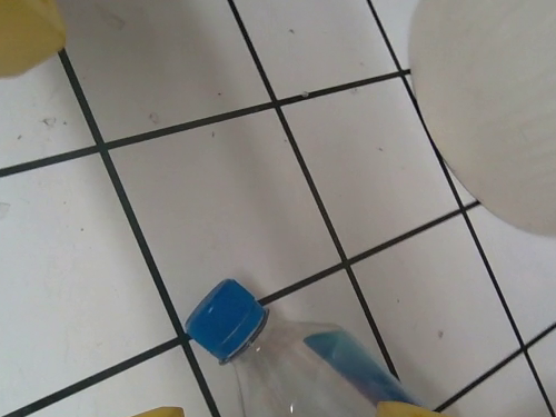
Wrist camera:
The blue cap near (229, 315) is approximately 2.9 centimetres in width.
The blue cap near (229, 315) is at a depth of 17.6 centimetres.
